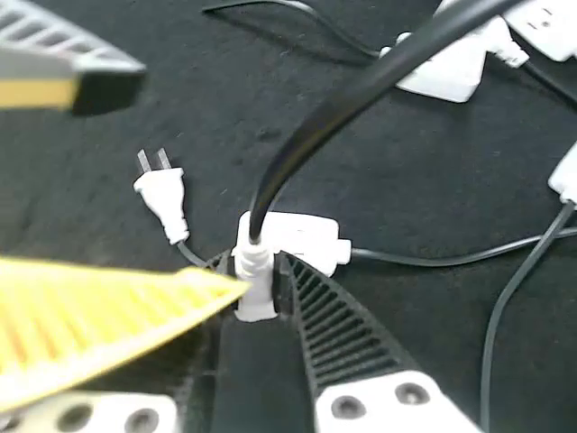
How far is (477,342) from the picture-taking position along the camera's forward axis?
203mm

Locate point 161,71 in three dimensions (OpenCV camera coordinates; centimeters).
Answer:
(-7.8, -8.8, 26.2)

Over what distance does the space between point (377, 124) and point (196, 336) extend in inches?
7.41

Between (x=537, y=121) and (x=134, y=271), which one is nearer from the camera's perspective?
(x=134, y=271)

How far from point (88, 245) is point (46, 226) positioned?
28 millimetres

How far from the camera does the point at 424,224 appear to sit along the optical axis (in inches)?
8.83

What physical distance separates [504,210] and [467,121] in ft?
0.189

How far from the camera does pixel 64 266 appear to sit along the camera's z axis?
0.725ft

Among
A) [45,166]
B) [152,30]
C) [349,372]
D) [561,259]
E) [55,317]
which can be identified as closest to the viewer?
[55,317]

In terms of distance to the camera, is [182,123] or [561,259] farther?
[182,123]

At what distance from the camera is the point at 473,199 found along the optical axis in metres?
0.228

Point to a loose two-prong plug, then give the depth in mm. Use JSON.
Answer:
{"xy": [160, 197], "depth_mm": 222}

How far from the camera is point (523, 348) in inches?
7.92

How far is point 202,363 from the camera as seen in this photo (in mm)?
87

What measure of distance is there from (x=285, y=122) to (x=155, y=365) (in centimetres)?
18.6

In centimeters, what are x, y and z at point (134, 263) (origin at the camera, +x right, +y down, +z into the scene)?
(-8.0, 2.9, 22.1)

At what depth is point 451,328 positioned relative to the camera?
0.205 meters

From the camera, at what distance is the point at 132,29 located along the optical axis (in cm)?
27.5

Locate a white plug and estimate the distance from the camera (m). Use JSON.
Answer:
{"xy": [256, 279], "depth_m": 0.128}
